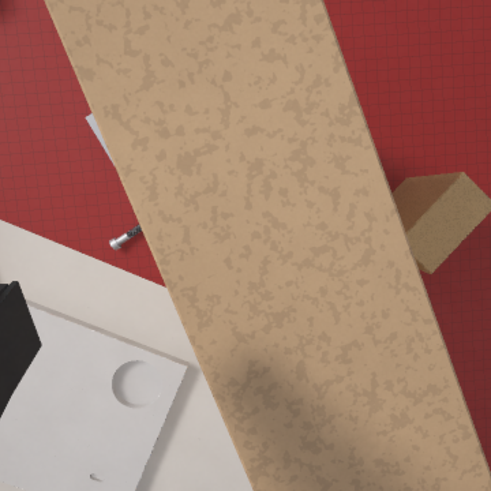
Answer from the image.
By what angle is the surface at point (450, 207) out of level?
0°.
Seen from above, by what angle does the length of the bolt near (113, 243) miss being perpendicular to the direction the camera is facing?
33°.
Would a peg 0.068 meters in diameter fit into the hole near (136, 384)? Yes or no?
No.
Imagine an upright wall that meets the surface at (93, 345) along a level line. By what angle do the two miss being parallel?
90°.
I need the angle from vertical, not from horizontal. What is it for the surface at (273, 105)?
90°.
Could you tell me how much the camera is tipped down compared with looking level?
84°.
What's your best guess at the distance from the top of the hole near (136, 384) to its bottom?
0.007 meters.
